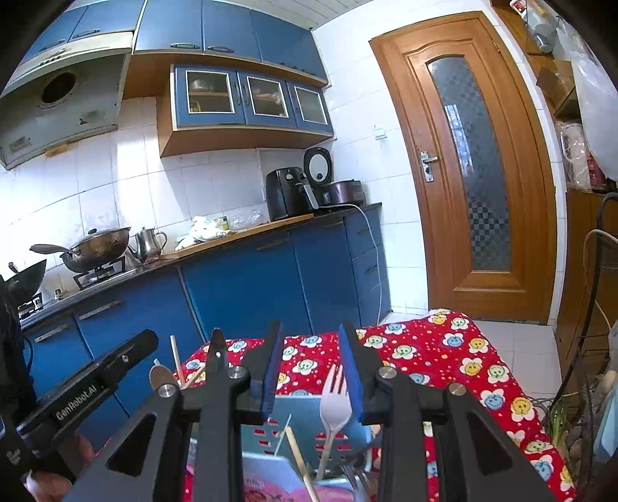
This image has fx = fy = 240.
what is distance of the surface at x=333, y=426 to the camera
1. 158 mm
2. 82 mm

1. 158 mm

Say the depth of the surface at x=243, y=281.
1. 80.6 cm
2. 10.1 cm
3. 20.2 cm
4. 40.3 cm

1. 80.6 cm

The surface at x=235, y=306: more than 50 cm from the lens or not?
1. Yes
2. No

1. Yes

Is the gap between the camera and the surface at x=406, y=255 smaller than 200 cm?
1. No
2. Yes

2. Yes

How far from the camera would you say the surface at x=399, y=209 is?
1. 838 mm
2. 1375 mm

2. 1375 mm

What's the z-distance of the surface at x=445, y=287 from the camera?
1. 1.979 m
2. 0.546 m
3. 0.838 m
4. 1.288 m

4. 1.288 m

